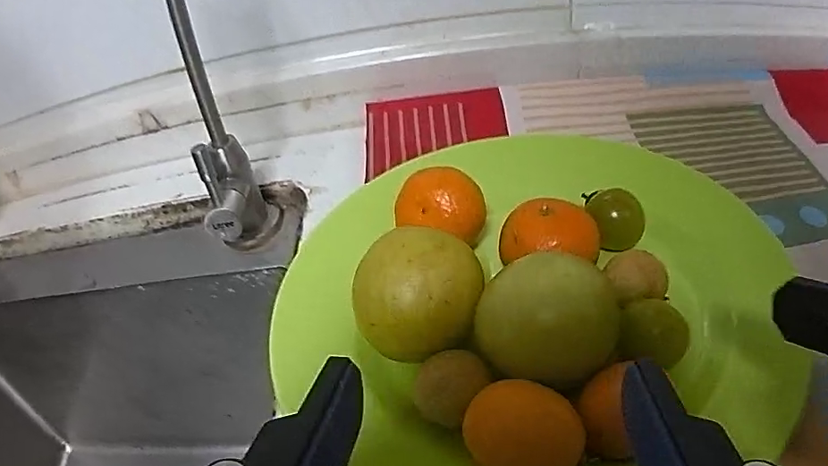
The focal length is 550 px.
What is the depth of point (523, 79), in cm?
36.4
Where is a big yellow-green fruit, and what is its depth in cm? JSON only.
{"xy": [416, 292], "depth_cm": 18.4}
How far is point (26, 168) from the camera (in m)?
0.332
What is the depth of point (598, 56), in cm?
36.0
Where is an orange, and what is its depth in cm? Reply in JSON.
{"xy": [520, 430], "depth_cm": 15.4}
